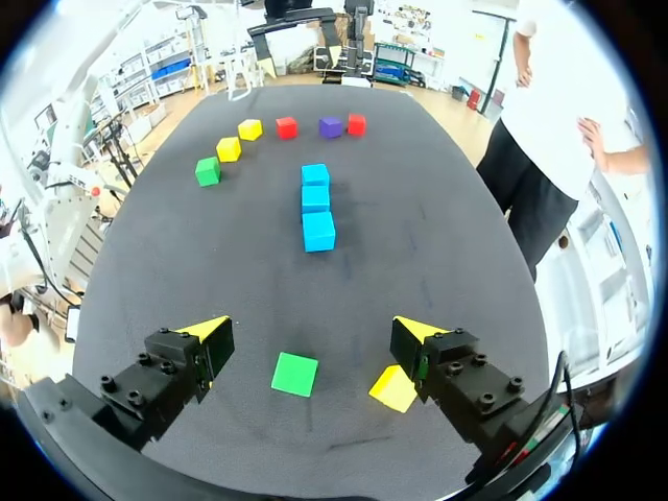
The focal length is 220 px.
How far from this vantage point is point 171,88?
8.938 ft

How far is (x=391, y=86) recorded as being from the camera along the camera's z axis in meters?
2.805

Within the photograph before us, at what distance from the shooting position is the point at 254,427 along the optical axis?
0.136 m

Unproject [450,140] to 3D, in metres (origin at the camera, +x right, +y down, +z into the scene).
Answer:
(0.296, -0.237, 0.401)

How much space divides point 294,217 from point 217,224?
0.320 ft

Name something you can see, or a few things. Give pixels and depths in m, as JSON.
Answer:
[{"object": "green cube", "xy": [294, 374], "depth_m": 0.142}, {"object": "yellow cube", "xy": [396, 389], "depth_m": 0.136}]

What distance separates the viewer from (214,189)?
0.943ft

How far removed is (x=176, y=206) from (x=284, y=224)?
0.171 metres

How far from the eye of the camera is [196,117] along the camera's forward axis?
441mm

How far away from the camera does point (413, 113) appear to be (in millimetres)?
466

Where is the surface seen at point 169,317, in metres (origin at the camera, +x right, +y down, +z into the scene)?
(-0.161, 0.079, 0.186)

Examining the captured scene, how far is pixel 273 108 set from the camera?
1.454ft

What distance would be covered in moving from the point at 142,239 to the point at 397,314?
0.338 metres

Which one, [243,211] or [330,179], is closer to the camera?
[243,211]

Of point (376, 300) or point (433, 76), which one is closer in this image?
point (376, 300)

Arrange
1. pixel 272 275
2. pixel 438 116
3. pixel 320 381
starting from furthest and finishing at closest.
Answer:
pixel 438 116
pixel 272 275
pixel 320 381

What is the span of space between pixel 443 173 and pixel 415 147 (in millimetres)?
79

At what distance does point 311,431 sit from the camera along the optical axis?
0.137 metres
